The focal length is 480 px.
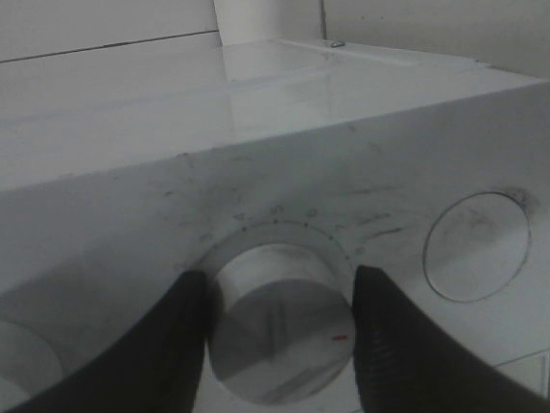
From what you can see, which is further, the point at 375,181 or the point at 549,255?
the point at 549,255

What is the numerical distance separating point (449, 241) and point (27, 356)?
114 millimetres

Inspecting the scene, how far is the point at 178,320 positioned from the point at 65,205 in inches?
1.73

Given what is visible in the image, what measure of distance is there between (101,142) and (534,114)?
12.4cm

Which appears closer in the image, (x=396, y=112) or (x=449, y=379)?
(x=449, y=379)

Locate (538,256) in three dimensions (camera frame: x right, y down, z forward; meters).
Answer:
(0.083, 0.016, 0.153)

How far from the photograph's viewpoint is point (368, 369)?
104 mm

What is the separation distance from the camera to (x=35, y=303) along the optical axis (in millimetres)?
120

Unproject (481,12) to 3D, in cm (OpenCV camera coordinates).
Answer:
(8.3, -7.8, 19.0)

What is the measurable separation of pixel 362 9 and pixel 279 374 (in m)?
0.251

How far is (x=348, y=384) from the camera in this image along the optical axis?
15.3cm

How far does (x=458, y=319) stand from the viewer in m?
0.154

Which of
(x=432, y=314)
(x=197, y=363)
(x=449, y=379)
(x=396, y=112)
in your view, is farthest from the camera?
(x=432, y=314)

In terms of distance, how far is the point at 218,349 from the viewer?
0.371 feet

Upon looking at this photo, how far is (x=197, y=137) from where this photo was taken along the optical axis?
12.8 cm

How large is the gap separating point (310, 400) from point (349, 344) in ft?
0.138

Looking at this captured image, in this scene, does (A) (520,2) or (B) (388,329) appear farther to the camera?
(A) (520,2)

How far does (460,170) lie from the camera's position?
135 millimetres

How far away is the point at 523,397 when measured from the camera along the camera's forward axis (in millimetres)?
68

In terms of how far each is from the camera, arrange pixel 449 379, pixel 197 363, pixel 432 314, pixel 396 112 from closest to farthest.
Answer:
pixel 449 379 < pixel 197 363 < pixel 396 112 < pixel 432 314

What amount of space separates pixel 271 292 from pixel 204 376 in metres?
0.043

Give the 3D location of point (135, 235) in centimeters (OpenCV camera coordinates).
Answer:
(-3.5, 0.7, 12.0)

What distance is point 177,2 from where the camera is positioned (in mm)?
843
